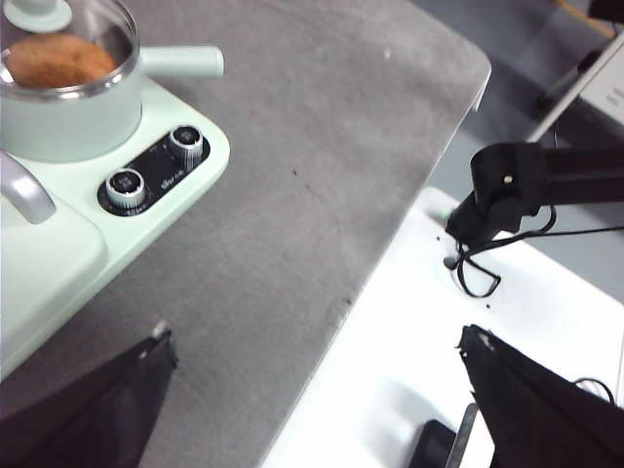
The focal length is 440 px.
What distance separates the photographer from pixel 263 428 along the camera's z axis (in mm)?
413

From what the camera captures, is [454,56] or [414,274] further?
[454,56]

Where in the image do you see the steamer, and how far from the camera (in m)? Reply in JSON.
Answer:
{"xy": [69, 121], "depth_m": 0.382}

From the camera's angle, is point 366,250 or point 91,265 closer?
point 91,265

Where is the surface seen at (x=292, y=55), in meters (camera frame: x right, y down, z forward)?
(-0.043, -0.282, 0.698)

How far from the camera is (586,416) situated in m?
0.076

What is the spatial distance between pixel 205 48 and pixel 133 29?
7.6 centimetres

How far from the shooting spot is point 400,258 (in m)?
0.565

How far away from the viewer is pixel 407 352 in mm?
501

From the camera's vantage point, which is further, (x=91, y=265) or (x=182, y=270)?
(x=182, y=270)

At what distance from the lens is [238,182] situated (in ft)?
1.791

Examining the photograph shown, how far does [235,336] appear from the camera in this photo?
449 mm

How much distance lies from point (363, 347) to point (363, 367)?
0.021m

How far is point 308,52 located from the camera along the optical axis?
71.4 cm

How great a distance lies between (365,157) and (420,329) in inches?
10.02

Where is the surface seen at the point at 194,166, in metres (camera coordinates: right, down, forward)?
(-0.131, -0.072, 0.466)

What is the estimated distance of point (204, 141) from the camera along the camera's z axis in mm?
482

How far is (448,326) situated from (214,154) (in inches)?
13.31
